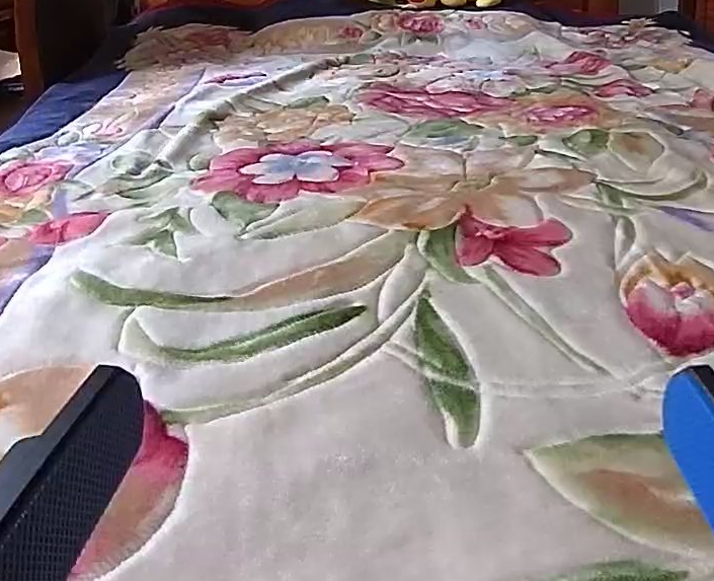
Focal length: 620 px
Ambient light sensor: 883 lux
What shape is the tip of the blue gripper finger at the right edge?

The tip of the blue finger is rounded.

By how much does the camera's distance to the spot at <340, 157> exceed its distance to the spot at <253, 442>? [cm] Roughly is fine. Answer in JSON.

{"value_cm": 34}

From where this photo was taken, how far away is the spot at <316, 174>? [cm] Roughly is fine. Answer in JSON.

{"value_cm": 57}

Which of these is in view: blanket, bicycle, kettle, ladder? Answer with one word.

Blanket

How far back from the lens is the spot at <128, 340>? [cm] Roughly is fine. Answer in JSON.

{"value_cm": 34}

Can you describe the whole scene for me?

A pale, soft-looking blanket printed with pink and orange flowers and green leaves is spread out flat, with a dark blue border along its far and left edges. Brown wooden furniture shows at the top corners, and something yellow is partly visible at the top edge. A black gripper finger and a blue one reach in from the lower left and right.

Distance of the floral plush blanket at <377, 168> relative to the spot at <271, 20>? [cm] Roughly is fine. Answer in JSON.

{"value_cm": 95}

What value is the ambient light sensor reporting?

The ambient light sensor reads 883 lux.

